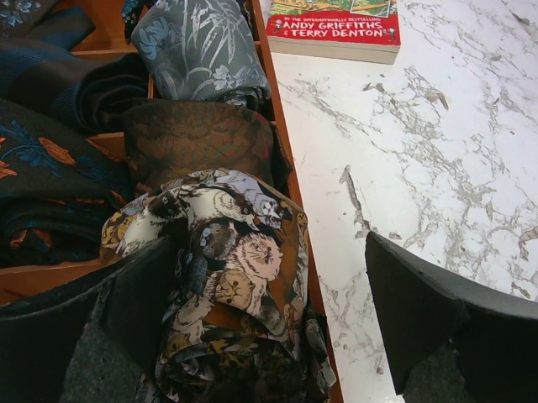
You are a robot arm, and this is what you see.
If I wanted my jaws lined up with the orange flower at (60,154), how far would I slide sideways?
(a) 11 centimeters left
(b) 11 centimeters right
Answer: (a)
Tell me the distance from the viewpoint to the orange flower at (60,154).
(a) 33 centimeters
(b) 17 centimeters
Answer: (b)
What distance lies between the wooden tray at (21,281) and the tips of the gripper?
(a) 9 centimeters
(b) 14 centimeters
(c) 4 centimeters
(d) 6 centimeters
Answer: (b)
